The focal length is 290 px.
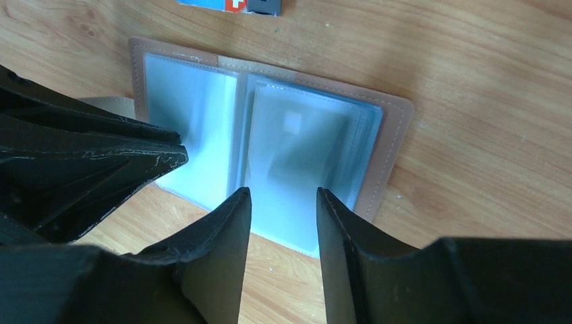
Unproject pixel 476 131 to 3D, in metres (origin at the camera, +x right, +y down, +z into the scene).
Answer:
(0.088, -0.013, 0.130)

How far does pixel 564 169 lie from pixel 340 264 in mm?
118

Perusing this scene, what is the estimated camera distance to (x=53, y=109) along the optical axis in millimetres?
126

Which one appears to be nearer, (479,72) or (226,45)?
(479,72)

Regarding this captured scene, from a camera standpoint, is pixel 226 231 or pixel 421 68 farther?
pixel 421 68

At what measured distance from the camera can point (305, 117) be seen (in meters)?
0.151

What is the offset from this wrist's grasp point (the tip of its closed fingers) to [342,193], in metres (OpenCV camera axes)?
(0.039, 0.000, 0.012)

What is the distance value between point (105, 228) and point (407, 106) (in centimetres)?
26.7

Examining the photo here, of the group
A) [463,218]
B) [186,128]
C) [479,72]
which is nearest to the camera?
[479,72]

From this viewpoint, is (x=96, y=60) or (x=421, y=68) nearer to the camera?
(x=421, y=68)

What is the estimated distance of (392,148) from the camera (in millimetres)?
146

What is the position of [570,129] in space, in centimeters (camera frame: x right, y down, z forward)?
(11.8, -1.3, 11.8)

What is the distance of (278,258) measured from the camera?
0.661 ft

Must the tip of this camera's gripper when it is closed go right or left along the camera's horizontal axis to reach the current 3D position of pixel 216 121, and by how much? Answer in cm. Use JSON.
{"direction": "left", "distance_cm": 3.3}

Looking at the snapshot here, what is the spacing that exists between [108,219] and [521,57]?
11.82 inches

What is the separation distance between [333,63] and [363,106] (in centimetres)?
2.5

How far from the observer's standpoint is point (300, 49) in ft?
0.469

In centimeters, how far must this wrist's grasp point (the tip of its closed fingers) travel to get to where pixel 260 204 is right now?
3.7

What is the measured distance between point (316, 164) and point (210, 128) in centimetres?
6.8

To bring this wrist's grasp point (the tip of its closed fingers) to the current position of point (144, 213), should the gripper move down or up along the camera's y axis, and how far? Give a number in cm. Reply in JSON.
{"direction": "down", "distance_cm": 2.5}

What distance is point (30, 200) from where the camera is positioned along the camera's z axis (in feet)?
0.418

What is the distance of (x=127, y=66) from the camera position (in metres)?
0.183

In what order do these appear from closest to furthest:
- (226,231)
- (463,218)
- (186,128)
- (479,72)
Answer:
(226,231), (479,72), (463,218), (186,128)

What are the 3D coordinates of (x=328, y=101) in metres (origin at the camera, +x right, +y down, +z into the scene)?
(0.023, -0.029, 0.143)

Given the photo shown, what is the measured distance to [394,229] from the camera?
16.3 cm

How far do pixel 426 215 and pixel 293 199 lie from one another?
2.90 inches

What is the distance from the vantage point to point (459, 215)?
5.81 inches
